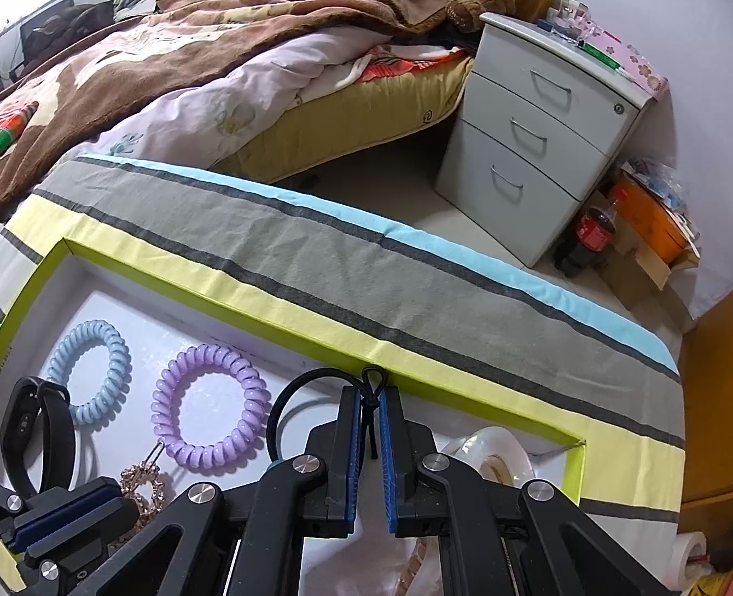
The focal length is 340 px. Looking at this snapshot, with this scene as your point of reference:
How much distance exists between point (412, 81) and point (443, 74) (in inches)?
3.91

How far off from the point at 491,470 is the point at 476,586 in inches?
2.42

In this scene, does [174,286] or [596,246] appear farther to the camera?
[596,246]

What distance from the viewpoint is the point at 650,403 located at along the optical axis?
152mm

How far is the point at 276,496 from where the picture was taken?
2.44 inches

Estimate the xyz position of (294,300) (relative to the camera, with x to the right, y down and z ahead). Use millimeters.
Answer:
(-35, 1, 162)

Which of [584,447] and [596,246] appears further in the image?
[596,246]

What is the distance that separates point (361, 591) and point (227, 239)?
0.606ft

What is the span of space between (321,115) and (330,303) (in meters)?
0.537

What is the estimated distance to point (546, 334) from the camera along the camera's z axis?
16.8cm

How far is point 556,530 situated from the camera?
47 millimetres

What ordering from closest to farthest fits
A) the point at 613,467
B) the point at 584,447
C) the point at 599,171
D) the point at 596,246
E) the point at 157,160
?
the point at 584,447 → the point at 613,467 → the point at 157,160 → the point at 599,171 → the point at 596,246

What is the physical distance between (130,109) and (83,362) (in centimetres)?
44.0

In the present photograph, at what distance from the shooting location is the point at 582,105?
0.505 m

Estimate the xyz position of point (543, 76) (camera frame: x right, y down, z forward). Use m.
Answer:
(0.370, -0.471, 0.524)

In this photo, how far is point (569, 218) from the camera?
0.699m

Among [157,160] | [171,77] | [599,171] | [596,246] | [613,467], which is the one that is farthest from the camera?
[596,246]

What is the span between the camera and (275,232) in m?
0.182

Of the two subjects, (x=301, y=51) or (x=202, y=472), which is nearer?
(x=202, y=472)

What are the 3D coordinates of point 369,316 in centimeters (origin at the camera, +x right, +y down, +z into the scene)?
(0.1, 0.9, 16.2)

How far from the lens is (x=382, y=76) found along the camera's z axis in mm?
601

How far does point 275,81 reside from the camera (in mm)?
432

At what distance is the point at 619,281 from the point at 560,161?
474 mm
